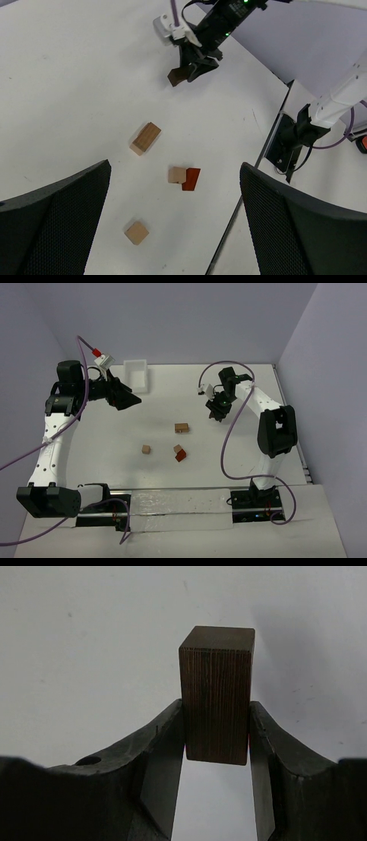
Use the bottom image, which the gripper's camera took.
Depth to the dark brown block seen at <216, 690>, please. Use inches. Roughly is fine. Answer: 5 in
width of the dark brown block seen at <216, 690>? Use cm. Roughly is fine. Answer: 3 cm
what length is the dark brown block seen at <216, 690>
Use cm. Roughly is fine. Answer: 6 cm
